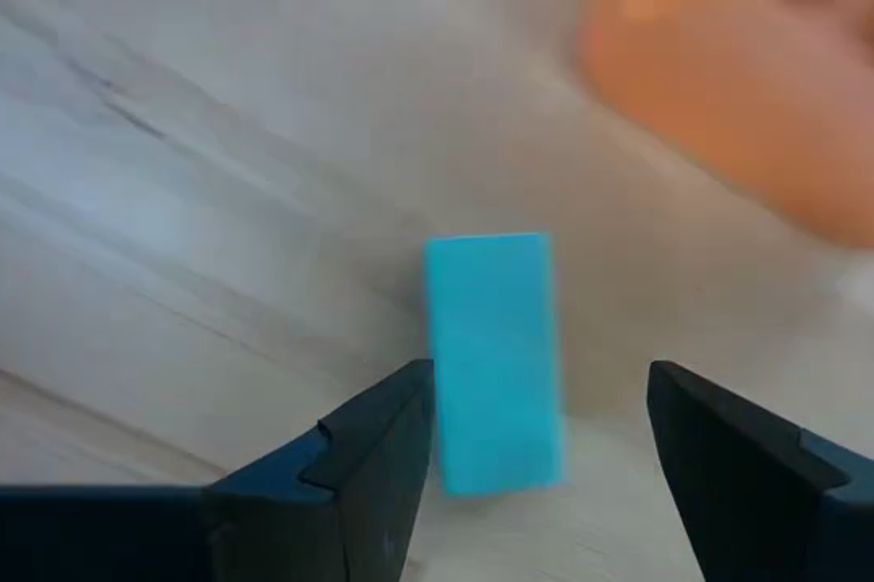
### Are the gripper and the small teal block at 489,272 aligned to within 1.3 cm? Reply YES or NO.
NO.

